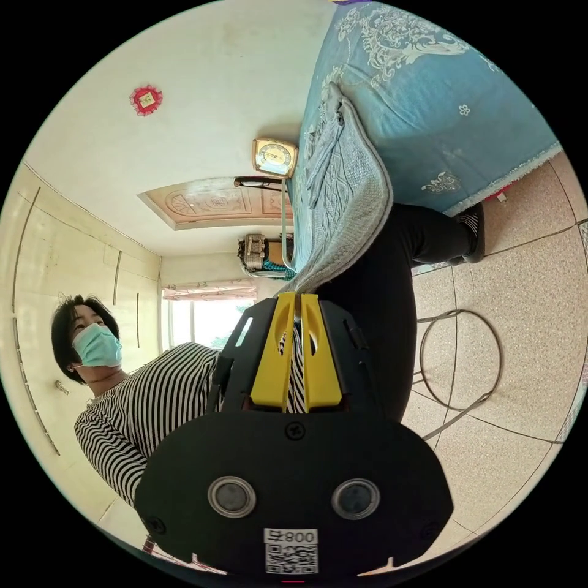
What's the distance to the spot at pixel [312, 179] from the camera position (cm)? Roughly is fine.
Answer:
approx. 62 centimetres
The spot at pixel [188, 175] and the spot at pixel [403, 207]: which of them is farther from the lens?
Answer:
the spot at pixel [188, 175]
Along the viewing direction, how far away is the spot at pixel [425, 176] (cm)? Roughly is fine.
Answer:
approx. 24 centimetres
